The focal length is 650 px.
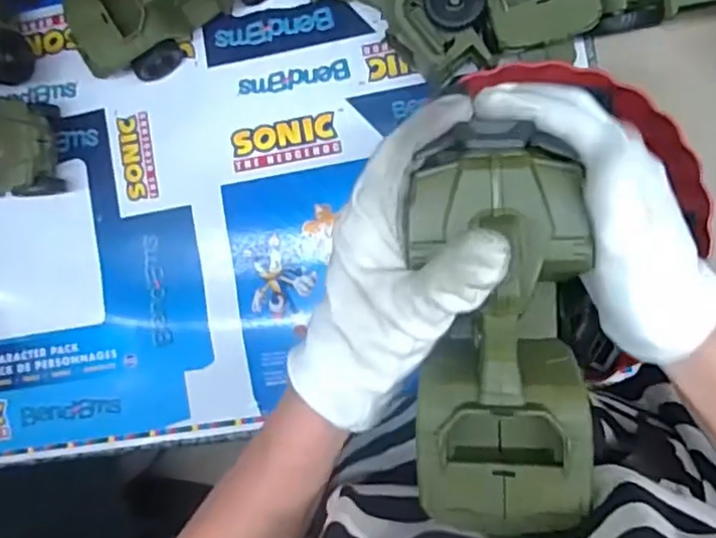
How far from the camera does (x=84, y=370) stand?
59.1 cm

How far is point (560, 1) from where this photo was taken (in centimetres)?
46.8

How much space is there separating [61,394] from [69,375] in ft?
0.061

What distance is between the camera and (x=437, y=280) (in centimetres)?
27.0

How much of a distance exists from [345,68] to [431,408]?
0.346m

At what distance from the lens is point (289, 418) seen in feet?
1.099

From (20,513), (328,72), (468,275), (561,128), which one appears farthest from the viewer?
(20,513)

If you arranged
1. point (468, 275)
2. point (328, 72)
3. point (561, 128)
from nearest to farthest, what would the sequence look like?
point (468, 275) < point (561, 128) < point (328, 72)

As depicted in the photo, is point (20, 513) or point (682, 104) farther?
point (20, 513)

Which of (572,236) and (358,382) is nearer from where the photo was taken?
(572,236)

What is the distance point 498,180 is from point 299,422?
15.6 cm

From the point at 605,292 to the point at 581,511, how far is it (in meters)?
0.099

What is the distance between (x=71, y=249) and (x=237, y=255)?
0.526ft

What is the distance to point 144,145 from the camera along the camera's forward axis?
0.576m

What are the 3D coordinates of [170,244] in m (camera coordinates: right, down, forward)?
(-0.169, -0.022, 0.577)

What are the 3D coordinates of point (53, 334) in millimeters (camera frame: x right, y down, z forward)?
(-282, 60, 597)

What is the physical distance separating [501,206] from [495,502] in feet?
0.446

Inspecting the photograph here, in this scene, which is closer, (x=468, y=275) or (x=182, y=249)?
(x=468, y=275)

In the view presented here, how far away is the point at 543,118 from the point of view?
0.287 meters

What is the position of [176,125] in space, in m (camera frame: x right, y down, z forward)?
(-0.164, -0.130, 0.573)

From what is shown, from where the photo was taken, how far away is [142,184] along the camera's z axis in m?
0.577

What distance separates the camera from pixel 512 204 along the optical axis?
28.2 centimetres

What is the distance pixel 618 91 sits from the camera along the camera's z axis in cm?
48.7
